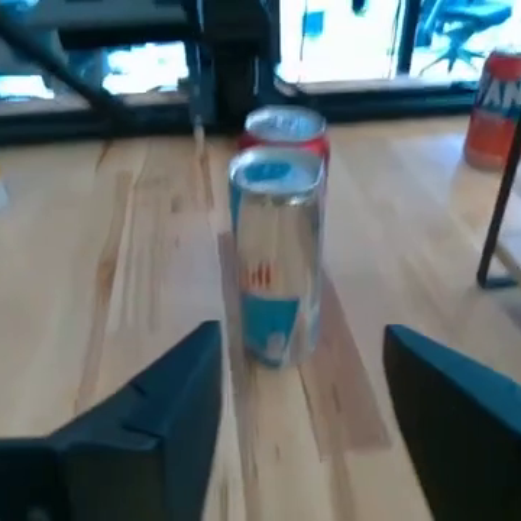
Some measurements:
How far am I from the slim can at pixel 275,261, measured at the fingertips? Roughly is fine.
6 inches
